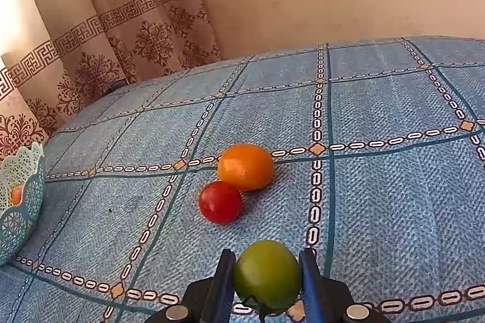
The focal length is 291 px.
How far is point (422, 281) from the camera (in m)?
0.128
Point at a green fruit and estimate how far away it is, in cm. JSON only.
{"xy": [267, 275], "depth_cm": 10.4}
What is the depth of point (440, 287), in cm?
12.2
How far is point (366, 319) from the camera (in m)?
0.074
